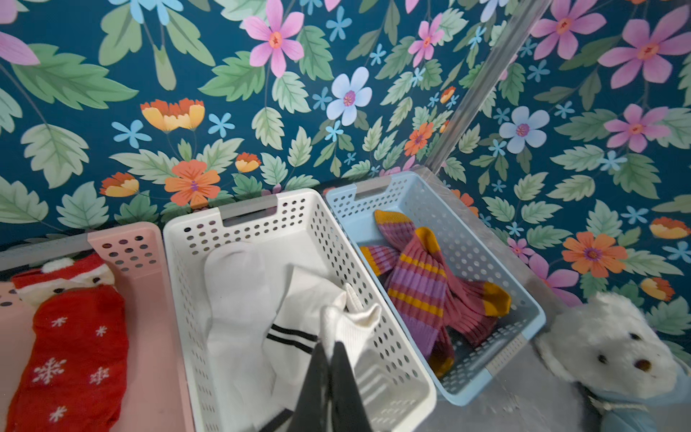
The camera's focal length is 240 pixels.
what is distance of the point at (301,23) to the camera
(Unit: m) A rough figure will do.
0.28 m.
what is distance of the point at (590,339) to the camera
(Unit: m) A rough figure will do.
0.35 m.
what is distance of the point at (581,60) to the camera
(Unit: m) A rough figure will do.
0.42 m.
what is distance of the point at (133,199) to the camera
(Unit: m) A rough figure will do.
0.32 m.
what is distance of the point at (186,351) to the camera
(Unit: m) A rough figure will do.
0.22 m.
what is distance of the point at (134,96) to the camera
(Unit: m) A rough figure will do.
0.25 m.
